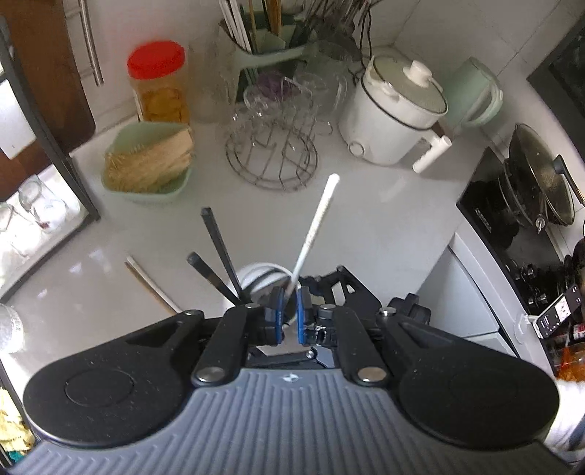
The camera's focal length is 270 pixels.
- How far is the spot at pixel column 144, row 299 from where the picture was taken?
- Estimated at 33.3 cm.
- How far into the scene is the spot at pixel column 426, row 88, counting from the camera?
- Somewhere near 40.9 cm.
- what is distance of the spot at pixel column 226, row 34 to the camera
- Close to 37.2 cm.
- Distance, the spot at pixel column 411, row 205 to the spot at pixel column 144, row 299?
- Straight line: 51.7 cm.
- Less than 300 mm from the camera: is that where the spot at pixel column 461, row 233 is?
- No.
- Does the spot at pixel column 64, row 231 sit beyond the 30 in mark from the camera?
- No.
